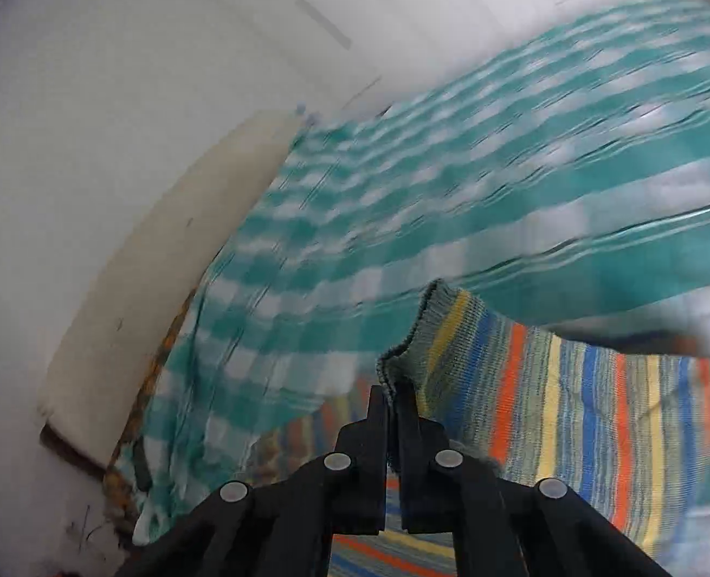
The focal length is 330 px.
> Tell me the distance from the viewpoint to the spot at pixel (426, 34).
149.3 cm
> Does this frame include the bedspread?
yes
